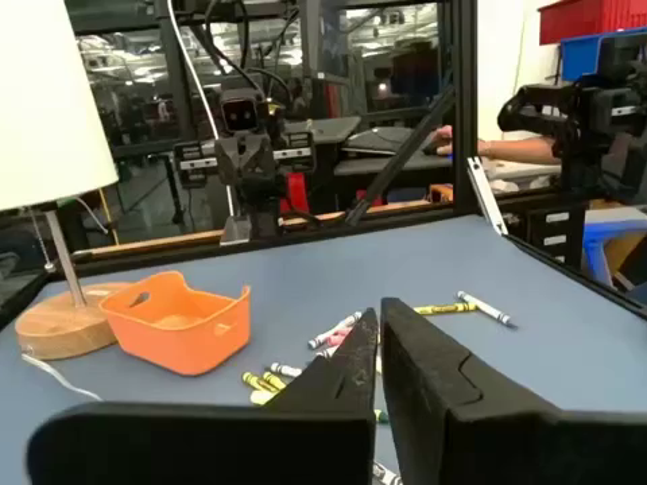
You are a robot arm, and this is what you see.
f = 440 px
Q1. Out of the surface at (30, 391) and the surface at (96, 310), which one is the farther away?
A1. The surface at (96, 310) is the farther one.

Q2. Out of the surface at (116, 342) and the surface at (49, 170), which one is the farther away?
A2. The surface at (116, 342) is the farther one.

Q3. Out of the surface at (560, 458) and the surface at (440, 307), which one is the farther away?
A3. The surface at (440, 307) is the farther one.

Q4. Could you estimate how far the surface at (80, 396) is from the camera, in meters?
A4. 0.41 m.

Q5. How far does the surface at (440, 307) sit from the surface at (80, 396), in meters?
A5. Just about 0.37 m.

